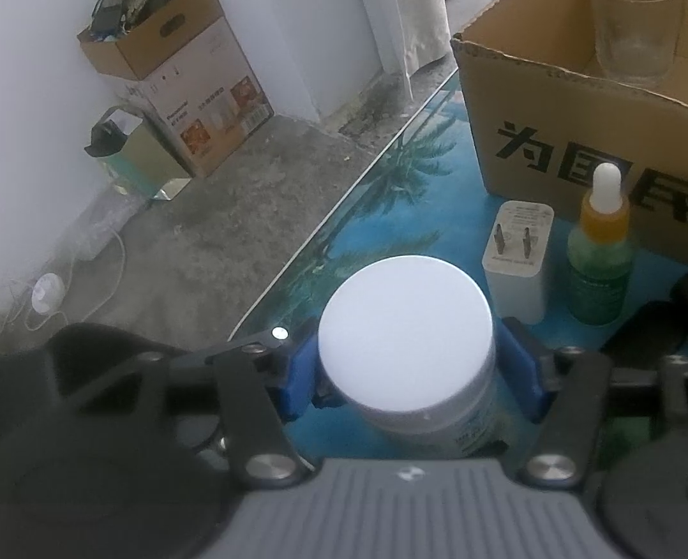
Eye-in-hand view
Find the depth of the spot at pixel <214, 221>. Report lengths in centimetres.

121.4 centimeters

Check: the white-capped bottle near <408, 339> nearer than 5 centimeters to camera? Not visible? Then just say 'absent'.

No

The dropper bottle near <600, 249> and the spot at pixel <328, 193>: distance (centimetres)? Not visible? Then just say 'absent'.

96.7 centimeters

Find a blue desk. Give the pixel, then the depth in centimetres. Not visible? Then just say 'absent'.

<404, 182>, 33.4 centimeters

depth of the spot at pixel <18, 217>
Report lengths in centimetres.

134.5 centimeters

